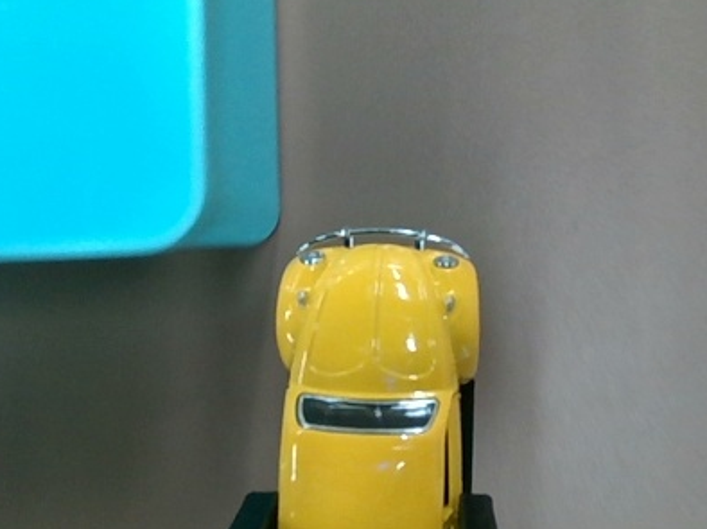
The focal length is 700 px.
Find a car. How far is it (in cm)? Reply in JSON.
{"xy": [375, 425], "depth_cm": 14.4}
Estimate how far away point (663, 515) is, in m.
0.260
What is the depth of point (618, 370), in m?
0.263
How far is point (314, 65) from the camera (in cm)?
27.5
